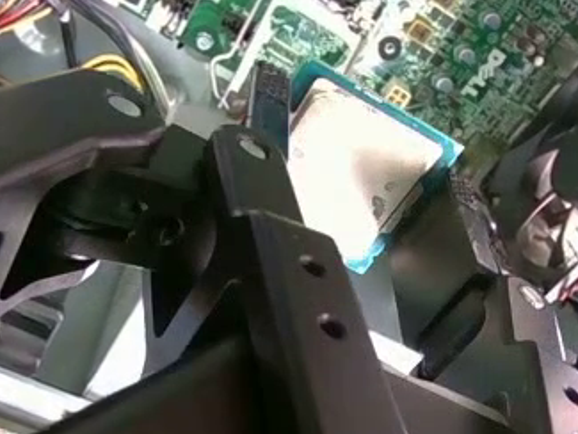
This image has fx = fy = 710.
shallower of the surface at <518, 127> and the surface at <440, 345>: The surface at <440, 345>.
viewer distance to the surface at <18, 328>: 0.256 m.
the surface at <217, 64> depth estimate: 0.350 m.
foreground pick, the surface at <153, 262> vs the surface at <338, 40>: The surface at <153, 262>.
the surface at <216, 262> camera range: 0.098 m.
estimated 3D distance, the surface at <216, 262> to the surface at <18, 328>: 0.184 m.
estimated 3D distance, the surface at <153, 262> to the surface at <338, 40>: 0.249 m.
